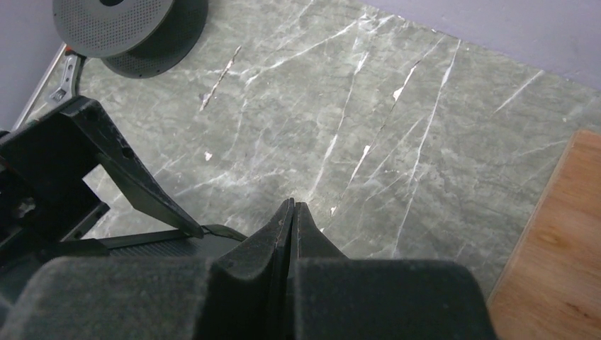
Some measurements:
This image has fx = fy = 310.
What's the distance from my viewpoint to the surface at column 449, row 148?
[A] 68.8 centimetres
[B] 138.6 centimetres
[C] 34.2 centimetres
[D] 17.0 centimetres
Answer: [C]
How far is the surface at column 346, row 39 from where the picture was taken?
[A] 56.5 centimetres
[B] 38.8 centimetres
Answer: [B]
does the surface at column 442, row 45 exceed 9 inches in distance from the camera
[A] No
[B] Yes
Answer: [B]
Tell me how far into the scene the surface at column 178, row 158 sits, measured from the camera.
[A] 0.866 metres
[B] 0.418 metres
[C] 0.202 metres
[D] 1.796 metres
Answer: [B]
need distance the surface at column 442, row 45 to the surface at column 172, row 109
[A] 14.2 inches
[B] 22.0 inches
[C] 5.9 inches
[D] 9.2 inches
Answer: [A]
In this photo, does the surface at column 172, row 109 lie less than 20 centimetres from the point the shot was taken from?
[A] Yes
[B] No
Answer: [B]
